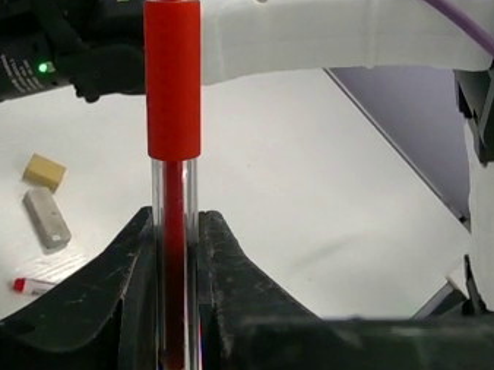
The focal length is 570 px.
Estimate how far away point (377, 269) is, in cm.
65.6
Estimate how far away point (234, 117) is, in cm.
71.3
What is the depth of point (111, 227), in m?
0.522
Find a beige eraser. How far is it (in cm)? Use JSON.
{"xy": [41, 171], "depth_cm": 51.0}
